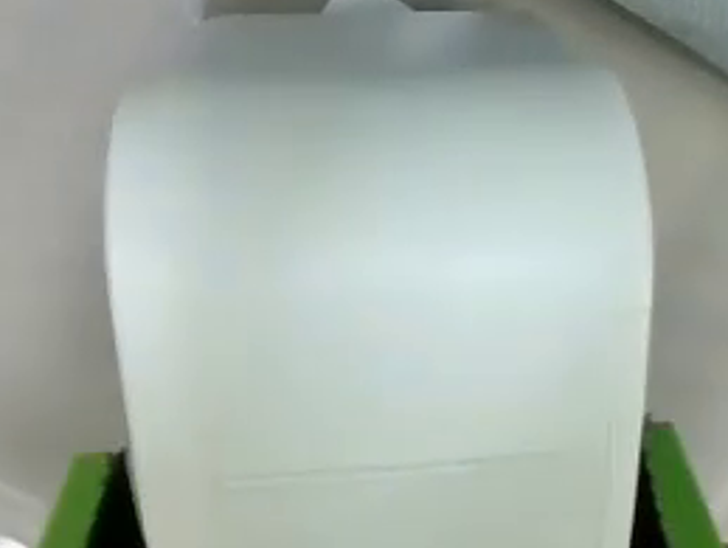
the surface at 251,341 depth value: 9 cm
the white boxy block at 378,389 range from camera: 9 cm
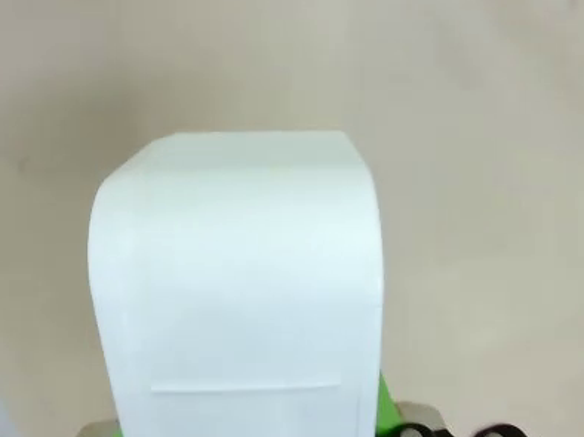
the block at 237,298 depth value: 8 cm
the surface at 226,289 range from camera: 8 cm
